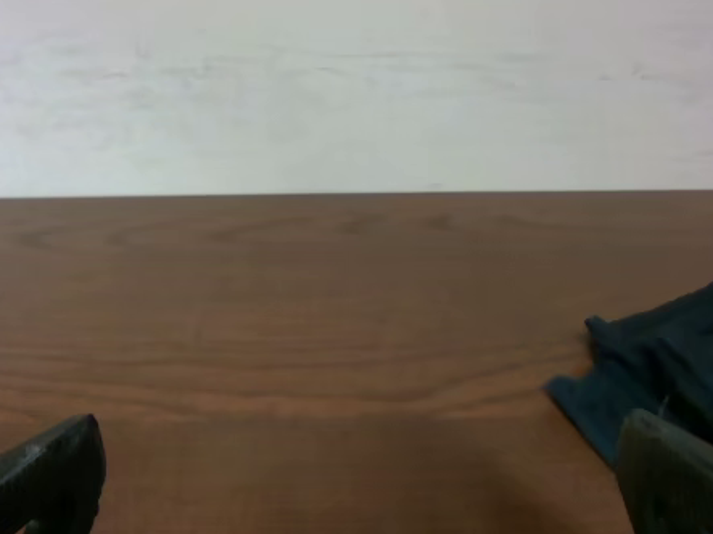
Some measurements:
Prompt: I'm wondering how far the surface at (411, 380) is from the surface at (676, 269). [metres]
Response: Around 0.289 m

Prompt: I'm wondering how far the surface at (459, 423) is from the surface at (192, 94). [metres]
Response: Around 0.445 m

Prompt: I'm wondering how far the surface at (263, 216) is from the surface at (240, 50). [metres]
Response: Around 0.174 m

